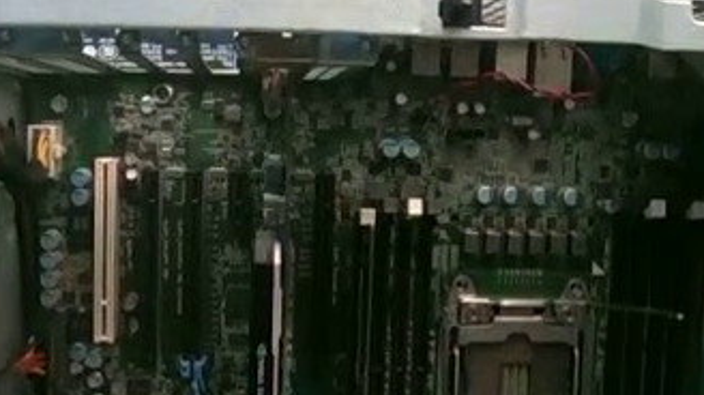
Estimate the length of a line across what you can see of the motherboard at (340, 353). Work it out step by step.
Actual span: about 30.9 cm
Edge pixels: (49, 378), (690, 325)
Apparent span = sqrt((690 - 49)^2 + (378 - 325)^2) = 643 px
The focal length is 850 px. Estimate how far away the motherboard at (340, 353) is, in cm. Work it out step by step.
Distance = focal length * actual span / apparent span = 850 * 30.9 / 643 = 40.8 cm
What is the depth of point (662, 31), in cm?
26.3
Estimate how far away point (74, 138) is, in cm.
39.8
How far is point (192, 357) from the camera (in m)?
0.404
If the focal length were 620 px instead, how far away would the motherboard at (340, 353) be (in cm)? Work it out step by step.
Distance = focal length * actual span / apparent span = 620 * 30.9 / 643 = 29.8 cm
